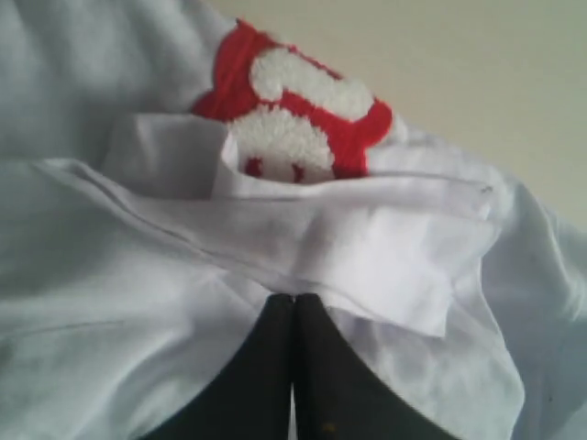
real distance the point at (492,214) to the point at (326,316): 15.7 centimetres
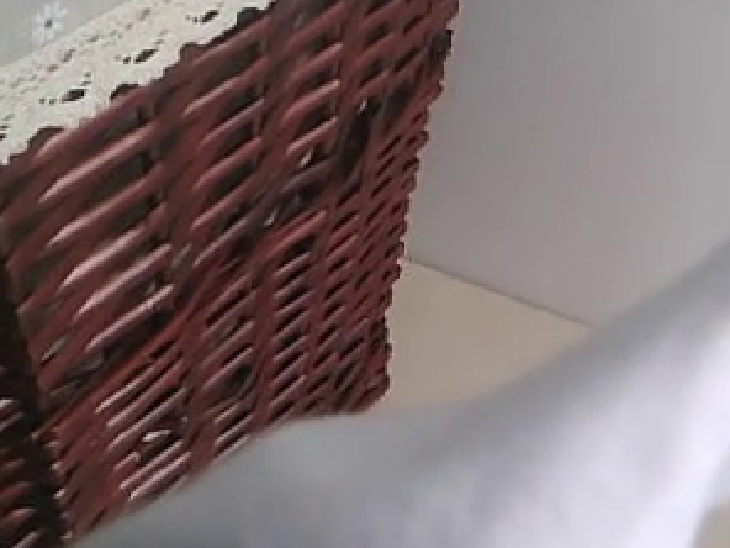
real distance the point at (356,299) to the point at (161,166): 22.0 centimetres
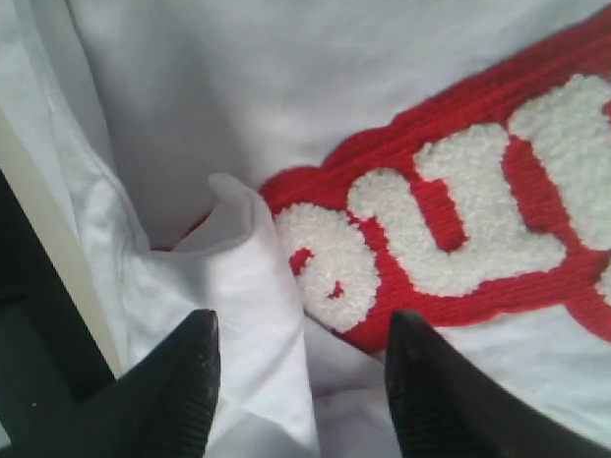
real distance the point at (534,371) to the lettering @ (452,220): 5.4 centimetres
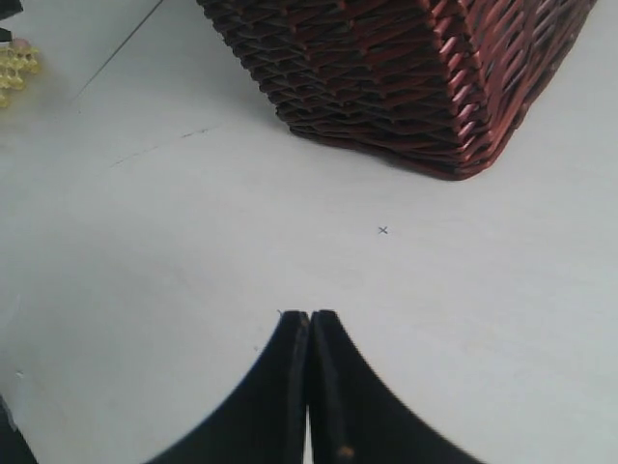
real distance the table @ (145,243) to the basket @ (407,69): 33.9 centimetres
